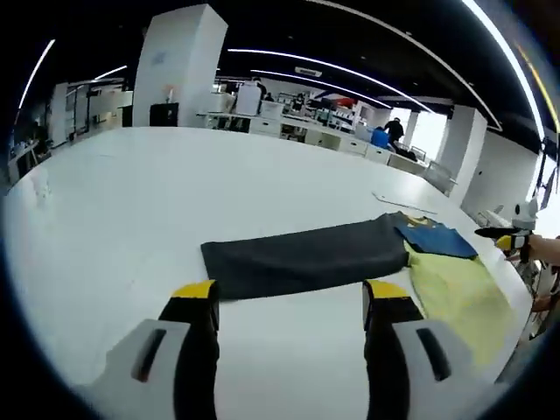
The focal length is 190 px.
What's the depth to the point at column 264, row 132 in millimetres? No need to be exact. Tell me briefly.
2152 mm or so.
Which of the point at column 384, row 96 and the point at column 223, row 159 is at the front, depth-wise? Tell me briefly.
The point at column 223, row 159 is nearer the lens.
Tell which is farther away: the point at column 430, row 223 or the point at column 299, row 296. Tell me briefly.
The point at column 430, row 223 sits farther back.
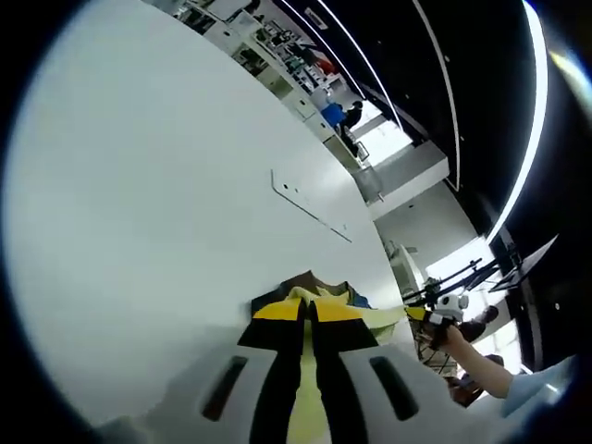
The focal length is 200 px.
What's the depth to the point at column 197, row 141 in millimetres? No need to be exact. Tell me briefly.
212 mm or so.
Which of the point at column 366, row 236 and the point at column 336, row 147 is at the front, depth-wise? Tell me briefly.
The point at column 366, row 236 is nearer the lens.
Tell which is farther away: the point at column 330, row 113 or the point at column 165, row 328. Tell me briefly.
The point at column 330, row 113 sits farther back.
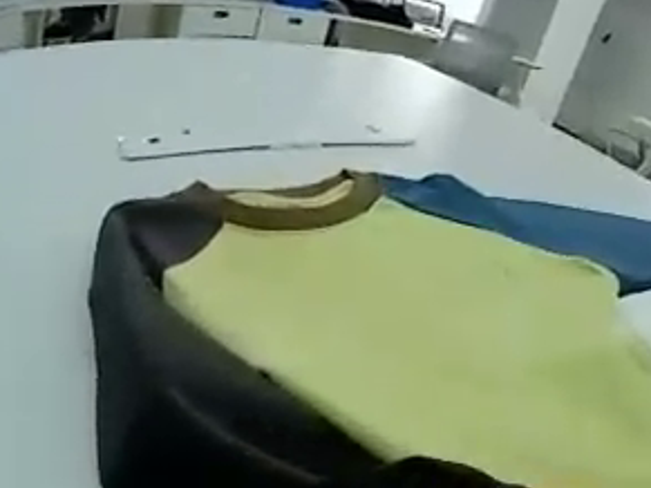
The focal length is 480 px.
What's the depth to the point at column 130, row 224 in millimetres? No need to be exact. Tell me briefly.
249 mm or so.
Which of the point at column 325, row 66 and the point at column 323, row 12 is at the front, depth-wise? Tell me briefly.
The point at column 325, row 66 is nearer the lens.
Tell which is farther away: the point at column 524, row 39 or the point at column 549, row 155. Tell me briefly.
The point at column 524, row 39 sits farther back.
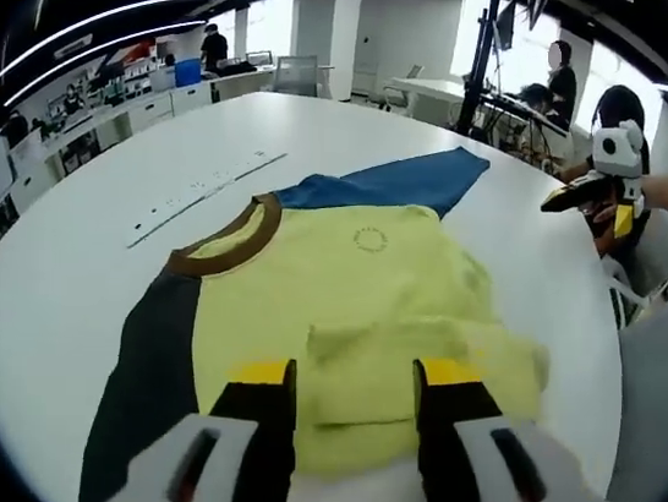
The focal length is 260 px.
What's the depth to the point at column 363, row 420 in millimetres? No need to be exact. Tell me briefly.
131 mm or so.
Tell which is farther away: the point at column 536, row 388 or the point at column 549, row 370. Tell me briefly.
The point at column 549, row 370 sits farther back.
